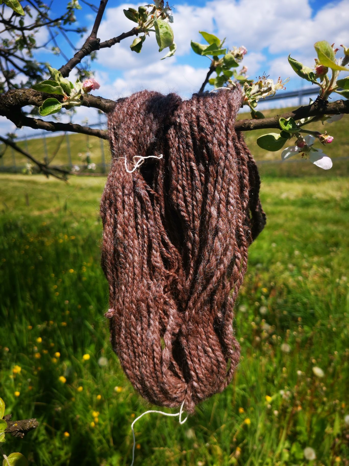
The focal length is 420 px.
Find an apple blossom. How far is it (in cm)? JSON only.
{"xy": [309, 152], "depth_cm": 40.2}
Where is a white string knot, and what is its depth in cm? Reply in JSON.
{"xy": [139, 161], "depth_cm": 41.0}
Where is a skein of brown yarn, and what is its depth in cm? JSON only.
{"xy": [177, 241], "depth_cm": 43.4}
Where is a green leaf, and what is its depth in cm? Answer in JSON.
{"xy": [49, 87], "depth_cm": 38.4}
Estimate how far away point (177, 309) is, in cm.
41.7
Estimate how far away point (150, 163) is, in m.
0.44
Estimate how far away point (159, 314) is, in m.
0.40
